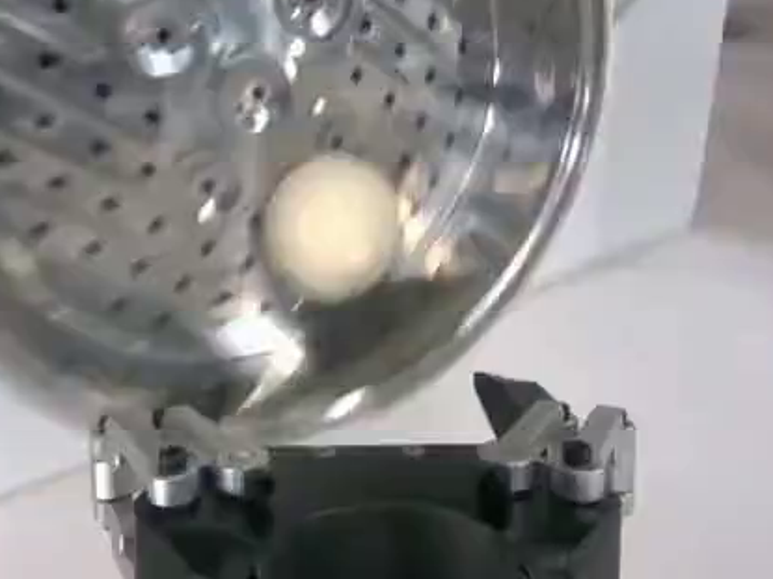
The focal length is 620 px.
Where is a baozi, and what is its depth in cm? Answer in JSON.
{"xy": [330, 226], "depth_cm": 30.7}
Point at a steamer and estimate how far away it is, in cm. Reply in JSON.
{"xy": [97, 118], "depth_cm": 26.8}
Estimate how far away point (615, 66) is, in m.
0.584
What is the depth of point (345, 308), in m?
0.341
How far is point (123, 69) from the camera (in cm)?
26.4
